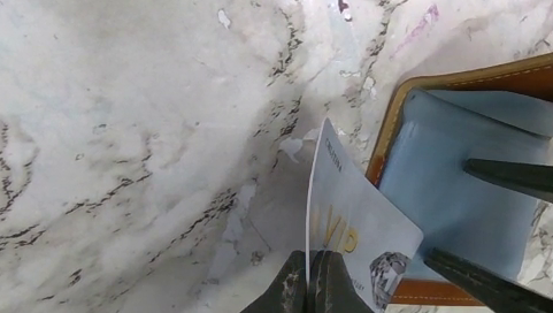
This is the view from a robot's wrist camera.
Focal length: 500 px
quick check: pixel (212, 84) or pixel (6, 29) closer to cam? Pixel (6, 29)
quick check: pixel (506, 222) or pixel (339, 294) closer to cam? Pixel (339, 294)
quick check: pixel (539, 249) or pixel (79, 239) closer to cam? Pixel (79, 239)
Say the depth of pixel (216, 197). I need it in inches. About 6.0 inches
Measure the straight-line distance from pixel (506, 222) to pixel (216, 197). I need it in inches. About 5.1 inches
